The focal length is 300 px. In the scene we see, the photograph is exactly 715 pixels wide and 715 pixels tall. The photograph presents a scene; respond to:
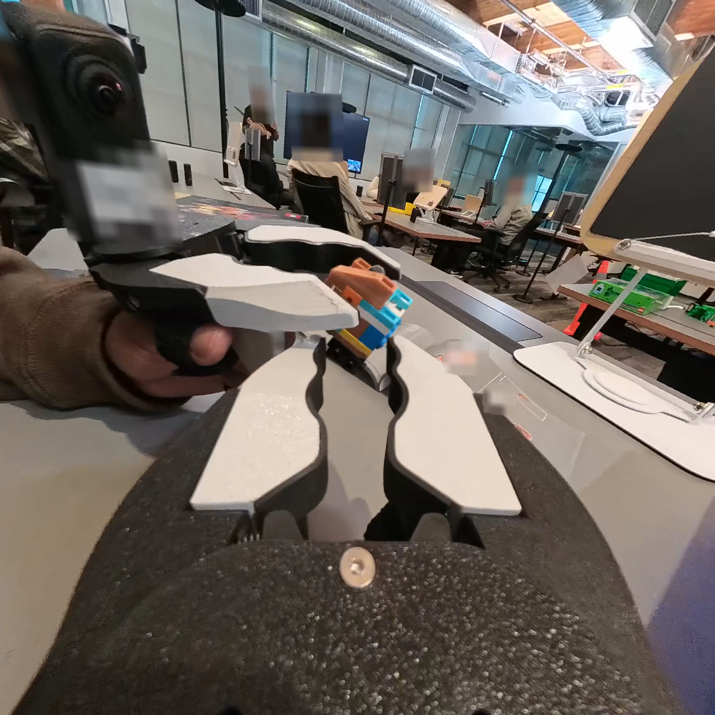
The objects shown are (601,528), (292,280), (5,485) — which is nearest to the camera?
(292,280)

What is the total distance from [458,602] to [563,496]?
0.120ft

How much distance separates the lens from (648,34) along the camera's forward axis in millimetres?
2888

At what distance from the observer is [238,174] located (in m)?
2.16

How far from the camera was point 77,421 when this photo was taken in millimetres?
208

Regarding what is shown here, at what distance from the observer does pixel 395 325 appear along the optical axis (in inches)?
4.57

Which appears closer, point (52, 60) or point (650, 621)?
point (52, 60)

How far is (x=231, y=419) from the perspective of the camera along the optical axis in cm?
8.3

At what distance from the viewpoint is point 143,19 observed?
4.17 meters

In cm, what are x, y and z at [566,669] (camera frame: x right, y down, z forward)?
(2.8, 4.2, 4.0)

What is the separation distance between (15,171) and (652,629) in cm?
213.4

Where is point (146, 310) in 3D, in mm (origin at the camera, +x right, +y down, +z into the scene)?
(-89, -20, 127)

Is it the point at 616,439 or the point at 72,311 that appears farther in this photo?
the point at 616,439

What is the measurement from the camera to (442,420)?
8.4 cm

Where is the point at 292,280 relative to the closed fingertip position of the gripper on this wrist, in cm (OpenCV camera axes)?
(-2.3, -2.0, -3.5)

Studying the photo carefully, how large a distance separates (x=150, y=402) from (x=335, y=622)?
21.0 cm

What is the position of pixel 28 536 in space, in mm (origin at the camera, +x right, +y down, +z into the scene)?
(-164, 89, 149)

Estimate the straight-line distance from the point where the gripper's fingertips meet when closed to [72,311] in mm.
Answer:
168

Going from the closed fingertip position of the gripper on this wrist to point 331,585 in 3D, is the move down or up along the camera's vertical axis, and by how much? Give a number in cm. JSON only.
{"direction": "down", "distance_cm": 4.5}

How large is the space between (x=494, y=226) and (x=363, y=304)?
4101 millimetres

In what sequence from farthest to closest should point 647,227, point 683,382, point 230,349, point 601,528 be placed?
point 683,382
point 647,227
point 601,528
point 230,349

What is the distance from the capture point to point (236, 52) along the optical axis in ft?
15.88

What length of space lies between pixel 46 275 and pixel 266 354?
0.636 feet

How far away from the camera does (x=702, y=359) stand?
1.30 m

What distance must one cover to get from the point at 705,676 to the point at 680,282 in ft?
6.66

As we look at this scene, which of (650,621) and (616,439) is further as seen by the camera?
(616,439)

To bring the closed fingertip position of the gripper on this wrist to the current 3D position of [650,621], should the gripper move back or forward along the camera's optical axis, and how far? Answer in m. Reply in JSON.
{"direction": "forward", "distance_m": 0.023}
